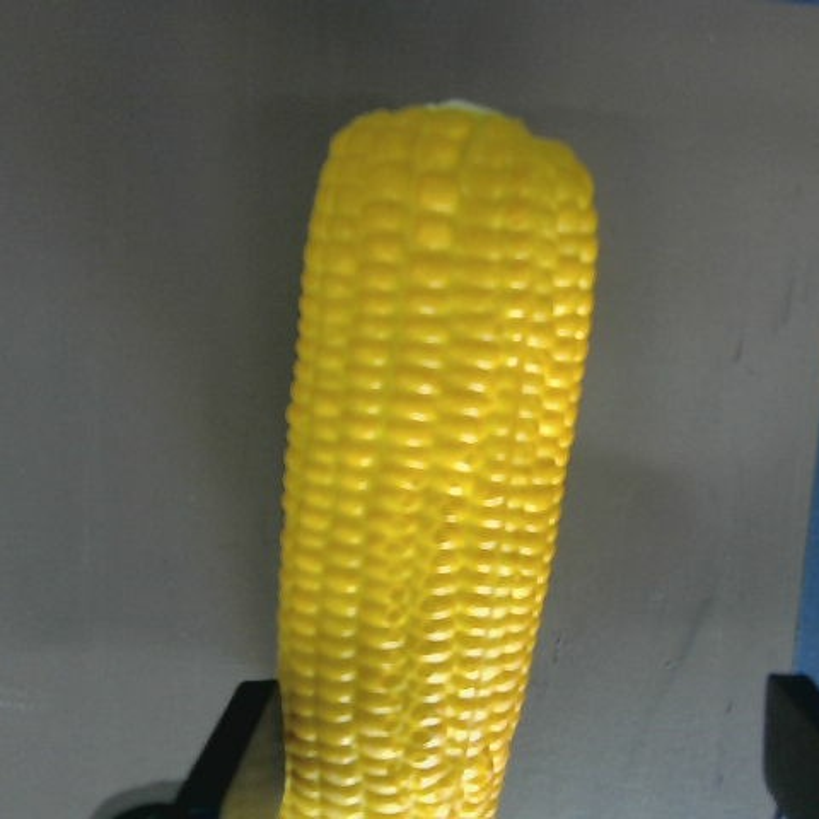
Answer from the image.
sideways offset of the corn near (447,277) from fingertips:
1.3 cm left
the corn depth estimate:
12.1 cm
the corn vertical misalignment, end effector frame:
8.2 cm up
